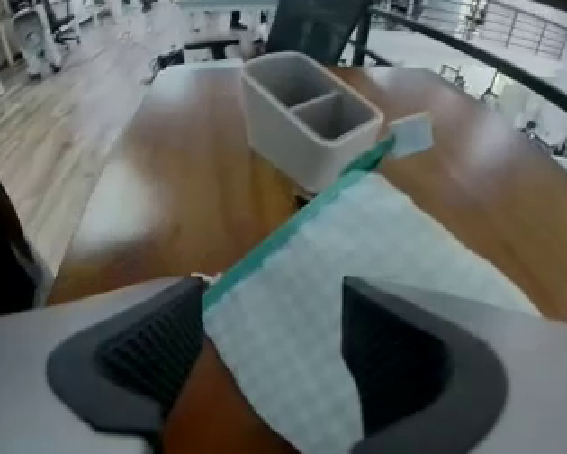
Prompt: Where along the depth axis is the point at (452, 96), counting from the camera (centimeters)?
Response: Estimated at 43.8 centimeters.

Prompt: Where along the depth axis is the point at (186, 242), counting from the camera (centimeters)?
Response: Estimated at 21.2 centimeters.

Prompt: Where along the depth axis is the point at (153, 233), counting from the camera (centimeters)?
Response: Estimated at 21.4 centimeters.

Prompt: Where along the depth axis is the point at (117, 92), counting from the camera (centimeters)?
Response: Estimated at 198.3 centimeters.

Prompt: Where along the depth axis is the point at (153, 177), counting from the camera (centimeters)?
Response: Estimated at 25.4 centimeters.

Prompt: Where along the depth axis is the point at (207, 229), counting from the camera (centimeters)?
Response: Estimated at 22.2 centimeters.

